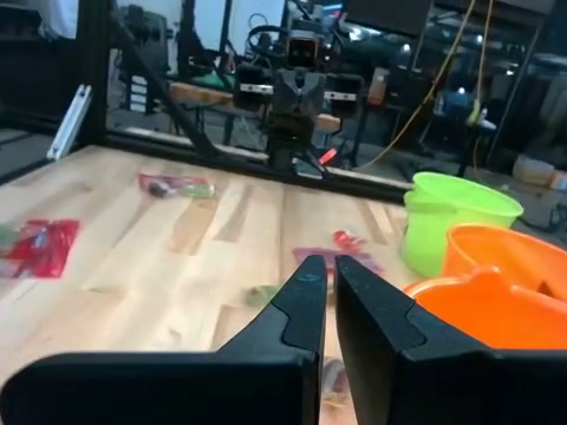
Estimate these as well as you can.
the orange bucket at (x=542, y=269) left/right of gripper:
right
the red packet at (x=40, y=249) lateral offset:
left: 27.5 centimeters
